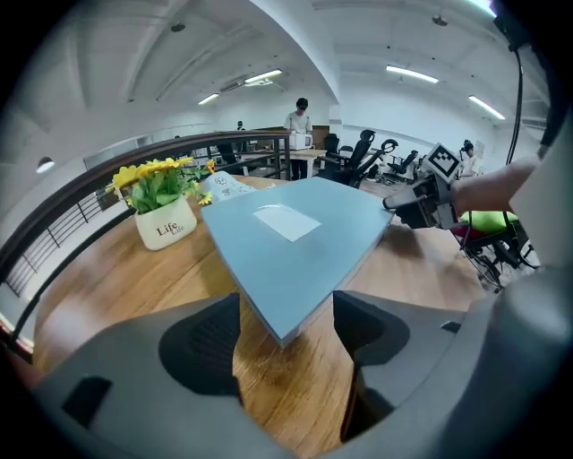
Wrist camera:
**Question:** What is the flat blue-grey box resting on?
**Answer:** The flat blue-grey box is resting on a wooden table.

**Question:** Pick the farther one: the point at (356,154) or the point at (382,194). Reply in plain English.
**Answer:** For the point at (356,154) versus the point at (382,194), the deeper object is the point at (382,194).

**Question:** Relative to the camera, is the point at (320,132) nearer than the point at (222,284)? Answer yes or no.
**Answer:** No

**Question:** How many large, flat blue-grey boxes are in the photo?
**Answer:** There is one large, flat blue-grey box.

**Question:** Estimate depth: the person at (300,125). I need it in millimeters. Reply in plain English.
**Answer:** The estimated depth of the person at (300,125) from the camera is 2092 mm.

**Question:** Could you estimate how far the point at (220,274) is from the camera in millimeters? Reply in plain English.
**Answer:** The distance between the lens and the point at (220,274) is 179 mm.

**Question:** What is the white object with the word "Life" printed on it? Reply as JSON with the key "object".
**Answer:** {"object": "flower pot"}

